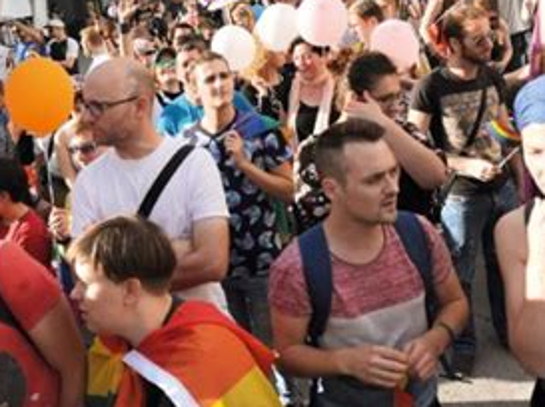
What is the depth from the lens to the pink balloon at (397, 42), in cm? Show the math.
Edge pixels: (401, 19), (401, 71)
Physical size across the line of sight: about 28.8 cm
Size in pixels = 71 - 19 = 52 px
Focal length: about 720 px
Distance = focal length * physical size / size in pixels = 720 * 28.8 / 52 = 398.8 cm
